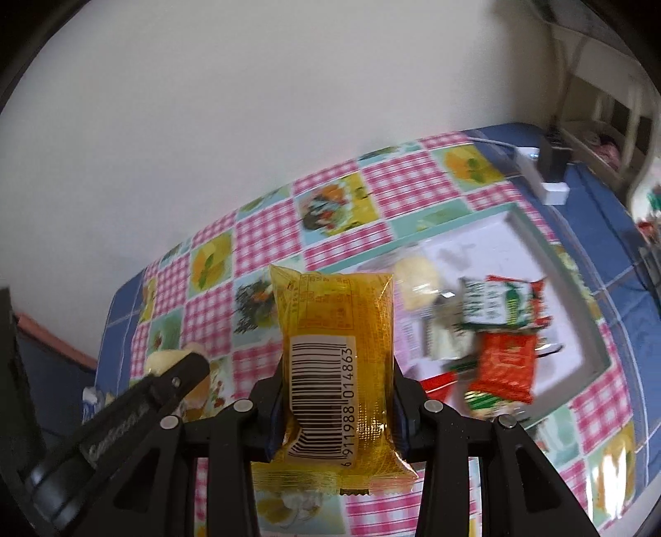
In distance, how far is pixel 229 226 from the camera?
0.44m

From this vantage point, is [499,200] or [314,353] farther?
[499,200]

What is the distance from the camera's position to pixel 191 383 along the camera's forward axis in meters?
0.12

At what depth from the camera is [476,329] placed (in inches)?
7.21

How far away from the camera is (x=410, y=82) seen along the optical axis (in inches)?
11.99

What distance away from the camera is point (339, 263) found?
0.937ft

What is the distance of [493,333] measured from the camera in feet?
0.60

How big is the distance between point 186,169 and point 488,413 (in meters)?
0.56

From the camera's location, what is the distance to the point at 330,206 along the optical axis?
37.4 centimetres

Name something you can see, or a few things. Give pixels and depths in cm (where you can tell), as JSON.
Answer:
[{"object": "white power strip", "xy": [545, 182]}, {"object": "cup", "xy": [165, 359]}, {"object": "green-and-white packet", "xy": [492, 306], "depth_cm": 17.5}, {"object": "yellow snack packet", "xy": [335, 339], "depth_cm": 9.0}, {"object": "red packet", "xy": [504, 364], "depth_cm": 16.7}, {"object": "pale wrapped bun", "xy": [417, 281], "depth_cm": 22.9}]

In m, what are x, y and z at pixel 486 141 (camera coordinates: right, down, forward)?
(0.279, -0.275, 0.345)

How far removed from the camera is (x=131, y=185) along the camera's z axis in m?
0.36

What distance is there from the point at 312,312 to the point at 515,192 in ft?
1.18

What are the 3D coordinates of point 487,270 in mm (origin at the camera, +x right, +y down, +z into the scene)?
(169, -23, 246)

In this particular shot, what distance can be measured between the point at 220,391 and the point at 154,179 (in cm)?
40.9

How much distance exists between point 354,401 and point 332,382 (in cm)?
1.0

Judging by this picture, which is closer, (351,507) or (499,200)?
(351,507)
